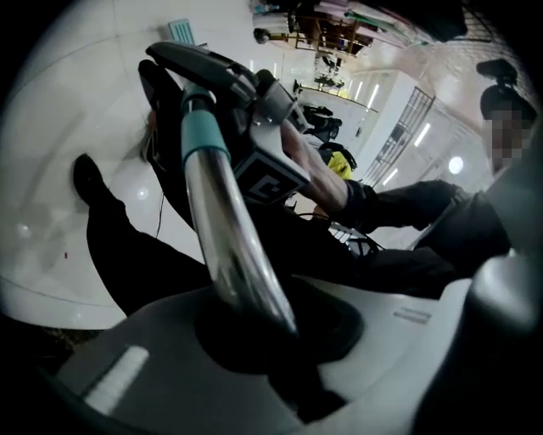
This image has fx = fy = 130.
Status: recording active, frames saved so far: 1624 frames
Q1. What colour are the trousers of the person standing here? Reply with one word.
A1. Black

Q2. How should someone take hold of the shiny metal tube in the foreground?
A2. Grip it firmly around its smooth middle, since polished metal can be slippery.

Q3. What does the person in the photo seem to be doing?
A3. A person in dark clothes seems to be using a hand-held device around a shiny metal tube, though the exact task isn't clear.

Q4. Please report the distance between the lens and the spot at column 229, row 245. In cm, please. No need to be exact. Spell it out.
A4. seven centimetres

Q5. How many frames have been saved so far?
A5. 1624 frames

